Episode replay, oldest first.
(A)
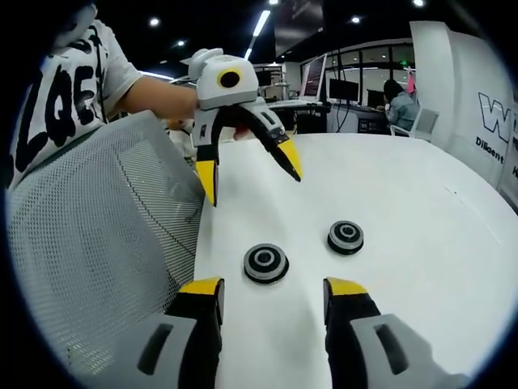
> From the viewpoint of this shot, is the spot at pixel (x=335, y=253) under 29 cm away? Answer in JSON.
{"value": true}
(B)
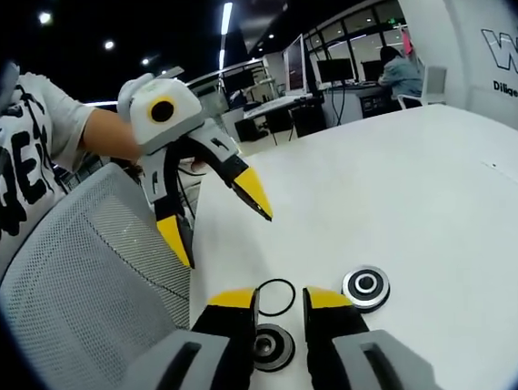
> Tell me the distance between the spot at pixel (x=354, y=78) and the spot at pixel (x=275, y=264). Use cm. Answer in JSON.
{"value_cm": 260.2}
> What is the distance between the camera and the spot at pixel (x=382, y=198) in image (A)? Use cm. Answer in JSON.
{"value_cm": 25.4}
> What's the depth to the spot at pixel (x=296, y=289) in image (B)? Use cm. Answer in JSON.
{"value_cm": 17.0}
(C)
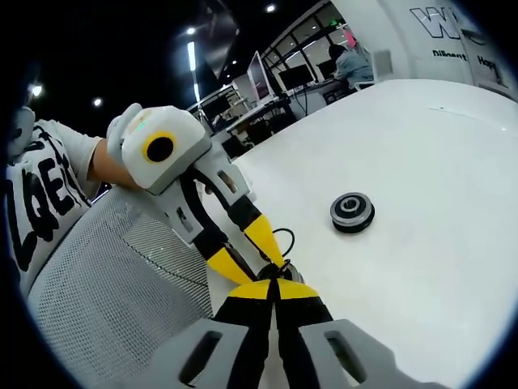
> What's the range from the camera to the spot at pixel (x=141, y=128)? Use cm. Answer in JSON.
{"value_cm": 9.5}
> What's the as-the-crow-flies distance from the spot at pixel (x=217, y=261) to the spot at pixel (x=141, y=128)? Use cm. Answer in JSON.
{"value_cm": 12.0}
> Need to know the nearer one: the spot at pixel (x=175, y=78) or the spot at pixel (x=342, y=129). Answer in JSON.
{"value": "spot at pixel (x=342, y=129)"}
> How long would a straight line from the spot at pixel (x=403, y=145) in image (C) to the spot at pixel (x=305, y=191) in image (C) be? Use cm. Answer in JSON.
{"value_cm": 18.2}
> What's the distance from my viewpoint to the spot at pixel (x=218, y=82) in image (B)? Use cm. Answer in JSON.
{"value_cm": 392.5}
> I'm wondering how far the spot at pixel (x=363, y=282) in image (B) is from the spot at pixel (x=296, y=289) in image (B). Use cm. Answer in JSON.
{"value_cm": 6.6}
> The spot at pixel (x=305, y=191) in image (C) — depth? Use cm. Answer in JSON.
{"value_cm": 23.7}
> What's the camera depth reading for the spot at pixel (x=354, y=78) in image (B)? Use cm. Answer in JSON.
{"value_cm": 191.0}
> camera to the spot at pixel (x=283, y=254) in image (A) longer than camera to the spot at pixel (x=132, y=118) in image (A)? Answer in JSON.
{"value": false}
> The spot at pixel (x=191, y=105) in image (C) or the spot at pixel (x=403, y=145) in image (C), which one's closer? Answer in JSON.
{"value": "spot at pixel (x=403, y=145) in image (C)"}
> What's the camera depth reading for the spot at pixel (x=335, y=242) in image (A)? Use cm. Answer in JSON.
{"value_cm": 17.2}
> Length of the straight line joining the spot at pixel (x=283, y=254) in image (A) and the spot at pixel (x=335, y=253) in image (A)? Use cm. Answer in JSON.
{"value_cm": 6.3}
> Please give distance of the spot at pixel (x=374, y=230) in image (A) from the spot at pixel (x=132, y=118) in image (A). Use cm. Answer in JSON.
{"value_cm": 40.5}
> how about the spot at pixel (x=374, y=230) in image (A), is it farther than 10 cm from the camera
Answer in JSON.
{"value": true}
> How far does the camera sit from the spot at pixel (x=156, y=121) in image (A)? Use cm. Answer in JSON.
{"value_cm": 26.2}
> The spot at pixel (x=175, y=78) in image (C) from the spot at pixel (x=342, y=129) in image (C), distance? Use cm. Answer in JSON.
{"value_cm": 390.0}
